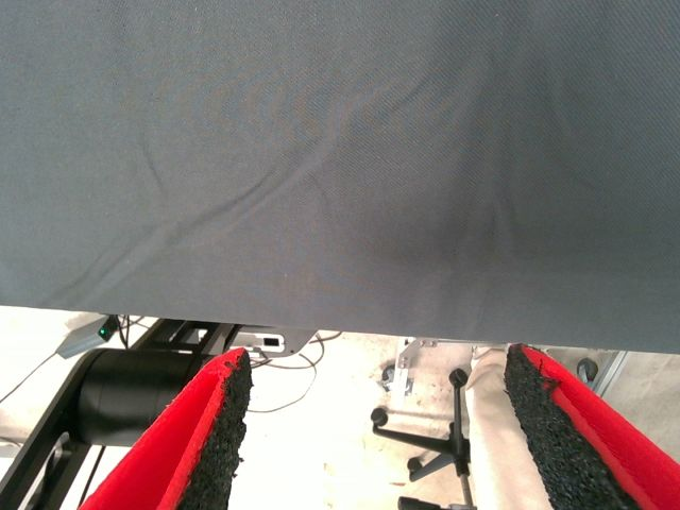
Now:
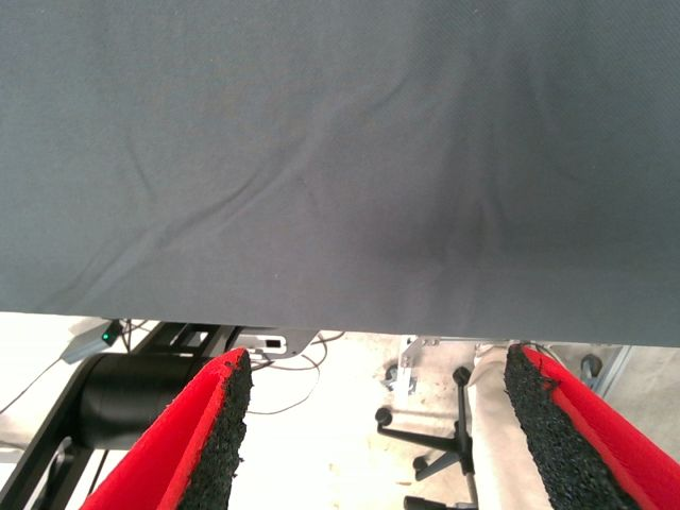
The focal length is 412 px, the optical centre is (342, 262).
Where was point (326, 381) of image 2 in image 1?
[323, 381]
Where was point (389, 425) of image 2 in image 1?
[384, 425]
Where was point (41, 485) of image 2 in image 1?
[39, 480]
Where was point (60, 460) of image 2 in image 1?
[57, 455]
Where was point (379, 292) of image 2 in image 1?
[388, 294]
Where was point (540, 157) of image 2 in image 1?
[554, 163]
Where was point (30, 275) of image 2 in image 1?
[37, 270]
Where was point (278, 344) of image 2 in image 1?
[277, 343]
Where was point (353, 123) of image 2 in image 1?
[369, 124]
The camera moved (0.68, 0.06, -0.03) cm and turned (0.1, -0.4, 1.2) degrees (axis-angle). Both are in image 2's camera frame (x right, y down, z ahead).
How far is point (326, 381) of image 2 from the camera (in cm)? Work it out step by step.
In image 1: (323, 381)
Lens distortion: small
Without the rotation = (323, 381) rotated by (-0.1, 0.4, -1.2) degrees = (328, 382)
Parallax in x = 328 - 326 = 2 px, too small to triangulate
Estimated depth ≈ 169.3 cm
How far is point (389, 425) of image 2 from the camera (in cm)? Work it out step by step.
In image 1: (384, 425)
Lens distortion: small
Without the rotation = (384, 425) rotated by (-0.1, 0.4, -1.2) degrees = (390, 425)
Parallax in x = 390 - 389 = 1 px, too small to triangulate
Estimated depth ≈ 182.1 cm
